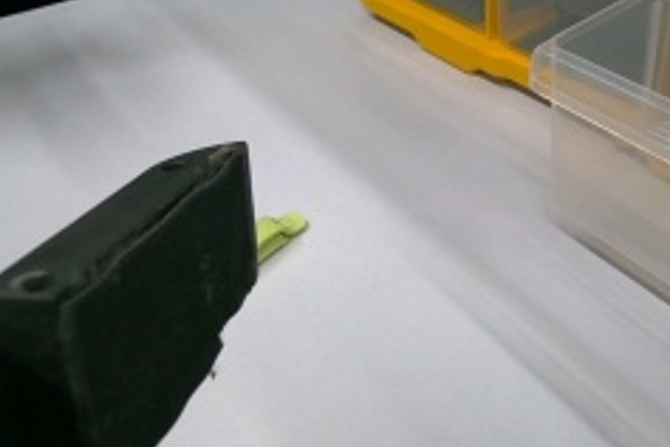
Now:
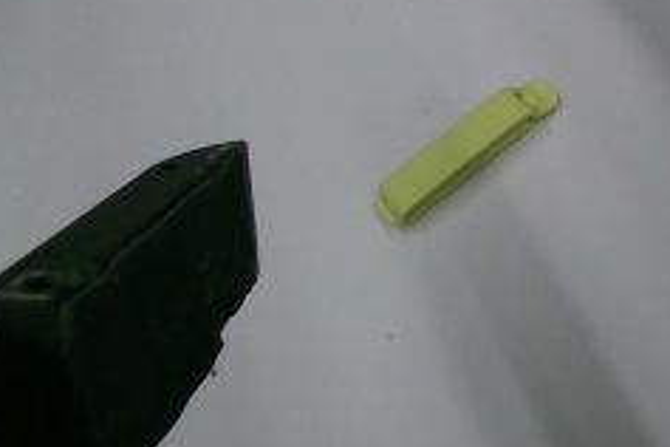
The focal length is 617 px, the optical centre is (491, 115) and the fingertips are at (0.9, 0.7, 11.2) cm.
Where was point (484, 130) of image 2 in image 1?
[261, 238]
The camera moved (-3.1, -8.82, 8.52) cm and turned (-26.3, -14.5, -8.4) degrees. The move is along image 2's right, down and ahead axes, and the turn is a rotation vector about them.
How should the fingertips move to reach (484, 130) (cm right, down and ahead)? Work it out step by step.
Match in image 1: (261, 238)
Lens distortion: small
Without the rotation = (261, 238) rotated by (26.3, 14.5, 8.4) degrees = (431, -73)
Shift in y = -73 - 130 = -203 px
Pixels from centre = -73 - 115 = -188 px
Depth = (focal length · move down - pixels from centre · move ahead) / shift = (617 · (-8.82) - (-188) · 8.52) / (-203) = (-5441.94 - (-1601.76)) / (-203) = -3840.18 / (-203) = 18.9 cm
Right of the camera = (x - centre x) · depth / focal length = (484 - 491) · 18.9 / 617 = -0.2 cm
Down from the camera = (y - centre y) · depth / focal length = (130 - 115) · 18.9 / 617 = 0.5 cm
From the fingertips = (right, down, depth) - fingertips = (-0.2, 0.5, 18.9) - (0.9, 0.7, 11.2) = (-1.1, -0.2, 7.7) cm
Would closing now pinch that exact spot? no
